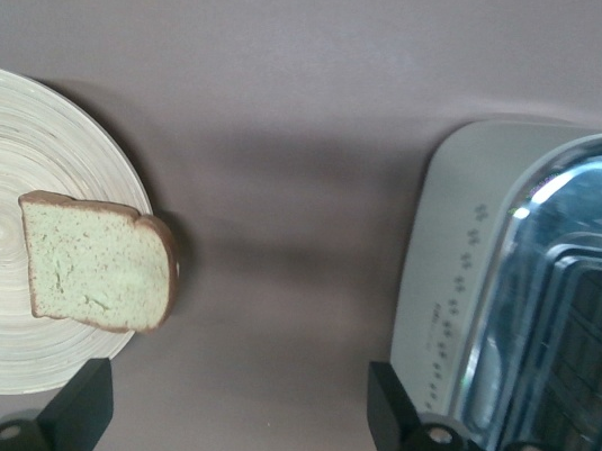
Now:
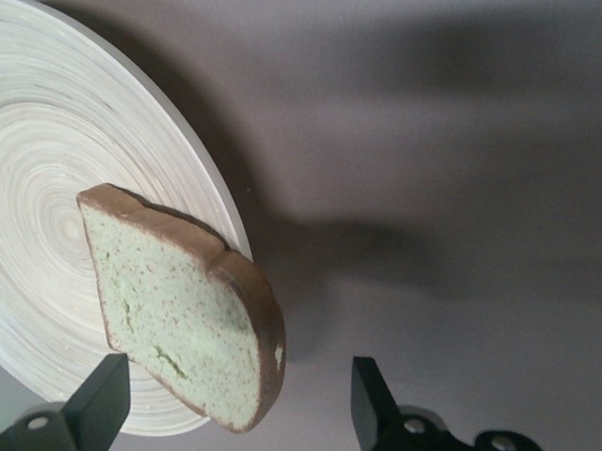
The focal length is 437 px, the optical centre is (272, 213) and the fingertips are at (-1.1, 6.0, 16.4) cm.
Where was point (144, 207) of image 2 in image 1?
[74, 200]
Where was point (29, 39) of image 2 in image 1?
out of view
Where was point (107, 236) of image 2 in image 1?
[47, 222]
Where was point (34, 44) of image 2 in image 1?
[0, 96]
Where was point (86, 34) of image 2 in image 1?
[52, 91]
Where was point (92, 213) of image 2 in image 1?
[34, 207]
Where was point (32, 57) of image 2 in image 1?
out of view
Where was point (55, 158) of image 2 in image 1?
out of view
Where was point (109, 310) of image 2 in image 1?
[39, 283]
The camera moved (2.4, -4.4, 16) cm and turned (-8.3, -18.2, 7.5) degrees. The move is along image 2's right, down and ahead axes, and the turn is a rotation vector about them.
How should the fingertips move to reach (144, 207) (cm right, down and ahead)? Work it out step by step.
Match in image 1: (74, 200)
Lens distortion: small
With the camera's turn undone = (74, 200) rotated by (8.3, 18.2, -7.5) degrees = (219, 155)
Shift in x = 219 − 144 = 75 px
Pixels from centre = 219 − 272 = -53 px
Depth = (focal length × move right − pixels from centre × move ahead) / shift = (437 × 2.4 − (-53) × 16) / 75 = (1048.8 − (-848)) / 75 = 1896.8 / 75 = 25.3 cm
Right of the camera = (x − centre x) × depth / focal length = (144 − 272) × 25.3 / 437 = -7.4 cm
Down from the camera = (y − centre y) × depth / focal length = (207 − 213) × 25.3 / 437 = -0.3 cm
Offset = (right, down, depth) − fingertips = (-7.4, -0.3, 25.3) − (-1.1, 6.0, 16.4) = (-6.3, -6.3, 8.9) cm
If I closed now, would that point be between the fingertips? no
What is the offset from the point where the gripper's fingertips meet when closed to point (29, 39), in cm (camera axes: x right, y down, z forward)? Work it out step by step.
Match in image 1: out of view, so can't triangulate
Depth by eye ≈ 22.1 cm
Right of the camera ≈ -12.5 cm
Down from the camera ≈ -8.9 cm
Offset = (right, down, depth) − fingertips = (-12.5, -8.9, 22.1) − (-1.1, 6.0, 16.4) = (-11.4, -14.9, 5.7) cm
If I closed now, would that point be between the fingertips? no
